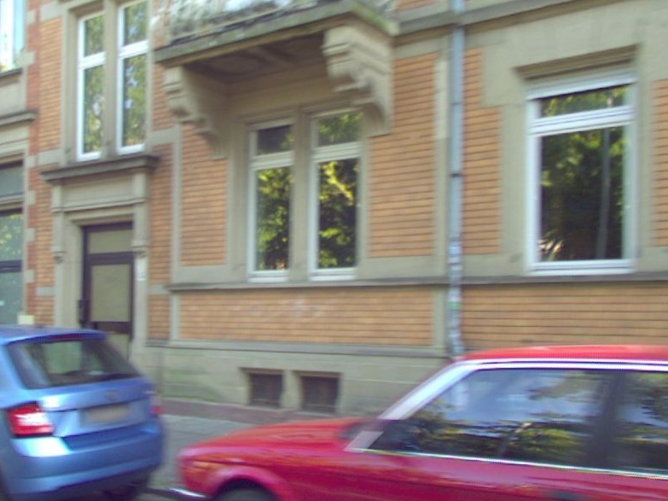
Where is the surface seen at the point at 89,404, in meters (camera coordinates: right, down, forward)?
(-1.72, 1.05, 5.79)

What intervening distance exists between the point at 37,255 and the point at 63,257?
695 mm

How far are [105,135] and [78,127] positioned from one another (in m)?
1.27

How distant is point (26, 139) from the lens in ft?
44.9

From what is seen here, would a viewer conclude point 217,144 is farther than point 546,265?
Yes

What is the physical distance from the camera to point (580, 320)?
917 centimetres

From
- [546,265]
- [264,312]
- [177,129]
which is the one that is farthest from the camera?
[177,129]

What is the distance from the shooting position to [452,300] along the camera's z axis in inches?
381

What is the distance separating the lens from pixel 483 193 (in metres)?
9.74

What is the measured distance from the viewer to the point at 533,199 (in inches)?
384

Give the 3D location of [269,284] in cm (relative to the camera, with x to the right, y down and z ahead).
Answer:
(-82, 42, 1083)

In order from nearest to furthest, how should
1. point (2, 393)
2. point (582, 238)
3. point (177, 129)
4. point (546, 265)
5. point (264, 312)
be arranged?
point (2, 393)
point (546, 265)
point (264, 312)
point (177, 129)
point (582, 238)

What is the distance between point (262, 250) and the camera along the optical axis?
38.4ft

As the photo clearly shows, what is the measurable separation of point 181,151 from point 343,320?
11.1 feet

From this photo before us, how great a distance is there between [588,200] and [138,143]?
6383 mm

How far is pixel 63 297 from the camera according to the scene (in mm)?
12931

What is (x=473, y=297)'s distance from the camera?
973 cm

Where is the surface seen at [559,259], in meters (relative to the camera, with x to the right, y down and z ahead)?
(2.29, 0.11, 9.62)

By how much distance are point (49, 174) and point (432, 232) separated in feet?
21.0

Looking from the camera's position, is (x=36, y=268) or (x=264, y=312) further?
(x=36, y=268)

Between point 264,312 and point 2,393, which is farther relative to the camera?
point 264,312

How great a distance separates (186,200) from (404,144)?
10.6ft

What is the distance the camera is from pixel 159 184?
477 inches
